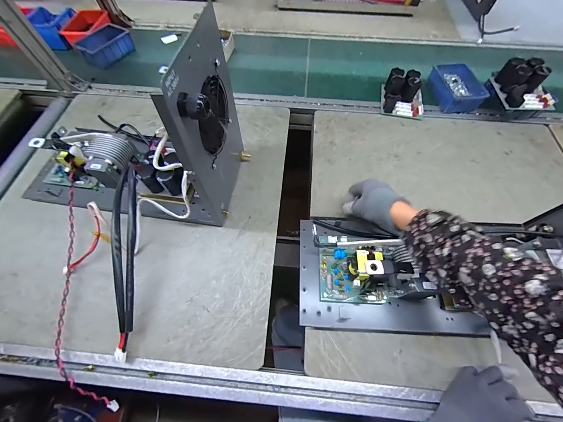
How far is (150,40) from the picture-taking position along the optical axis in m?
0.81

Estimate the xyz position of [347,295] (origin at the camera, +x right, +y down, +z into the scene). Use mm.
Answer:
(113, 144, 414)

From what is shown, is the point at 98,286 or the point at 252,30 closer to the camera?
the point at 98,286

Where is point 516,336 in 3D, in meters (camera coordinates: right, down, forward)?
(0.273, 0.146, 0.281)

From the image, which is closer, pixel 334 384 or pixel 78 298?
pixel 334 384

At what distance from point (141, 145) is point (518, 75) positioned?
0.91 meters

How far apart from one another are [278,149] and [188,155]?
31.1 centimetres

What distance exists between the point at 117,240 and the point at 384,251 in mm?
471

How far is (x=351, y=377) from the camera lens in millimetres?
375

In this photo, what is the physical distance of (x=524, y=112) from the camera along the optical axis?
611 millimetres

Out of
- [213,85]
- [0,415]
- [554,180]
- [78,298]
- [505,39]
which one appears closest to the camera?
[213,85]

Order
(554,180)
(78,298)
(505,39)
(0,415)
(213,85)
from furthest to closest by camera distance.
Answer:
(505,39)
(0,415)
(554,180)
(78,298)
(213,85)

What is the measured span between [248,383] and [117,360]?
20.8 centimetres

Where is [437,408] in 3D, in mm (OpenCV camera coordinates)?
(229, 290, 355)

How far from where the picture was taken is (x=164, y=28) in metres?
0.84

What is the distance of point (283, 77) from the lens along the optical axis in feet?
2.37

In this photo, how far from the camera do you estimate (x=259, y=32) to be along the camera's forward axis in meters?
0.84

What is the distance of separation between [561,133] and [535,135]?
73mm

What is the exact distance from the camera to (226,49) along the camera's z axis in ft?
2.37

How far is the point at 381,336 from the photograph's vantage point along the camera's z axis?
397 millimetres

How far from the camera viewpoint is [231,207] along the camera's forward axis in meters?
0.52

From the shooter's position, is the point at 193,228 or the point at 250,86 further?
the point at 250,86

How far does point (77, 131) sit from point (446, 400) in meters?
0.94
